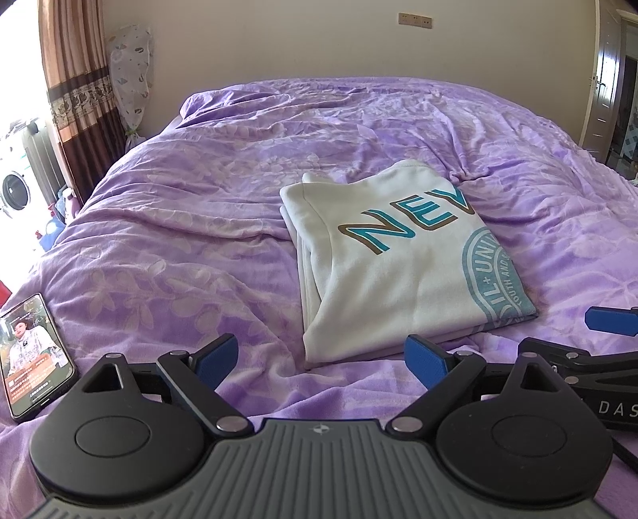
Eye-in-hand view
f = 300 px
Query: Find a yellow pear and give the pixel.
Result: not in view
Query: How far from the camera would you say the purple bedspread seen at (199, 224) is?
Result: 349 millimeters
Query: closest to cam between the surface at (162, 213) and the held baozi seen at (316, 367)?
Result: no held baozi in view
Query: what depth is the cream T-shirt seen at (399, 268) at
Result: 288 millimeters
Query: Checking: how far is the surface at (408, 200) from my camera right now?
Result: 397 millimeters
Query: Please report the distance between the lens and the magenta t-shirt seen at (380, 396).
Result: magenta t-shirt not visible
